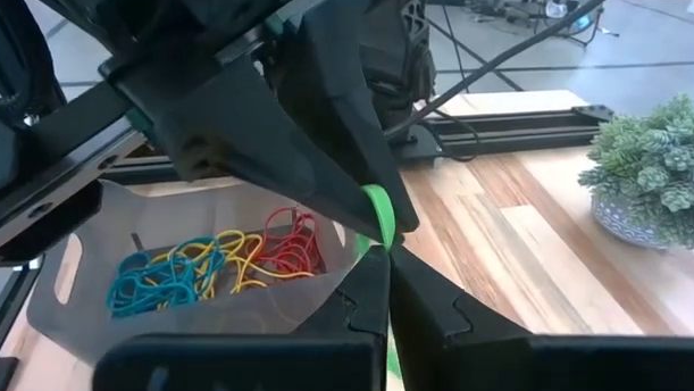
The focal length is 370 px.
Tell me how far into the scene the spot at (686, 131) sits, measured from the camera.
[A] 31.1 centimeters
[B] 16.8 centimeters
A
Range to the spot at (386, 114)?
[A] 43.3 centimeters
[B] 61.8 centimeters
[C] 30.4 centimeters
A
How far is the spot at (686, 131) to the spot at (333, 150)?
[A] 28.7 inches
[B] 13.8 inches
B
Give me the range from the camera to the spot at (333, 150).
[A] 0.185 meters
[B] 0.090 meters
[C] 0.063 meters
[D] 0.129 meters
D
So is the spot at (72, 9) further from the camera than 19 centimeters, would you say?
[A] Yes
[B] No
B
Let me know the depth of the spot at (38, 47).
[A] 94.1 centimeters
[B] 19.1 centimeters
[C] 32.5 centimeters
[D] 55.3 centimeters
C
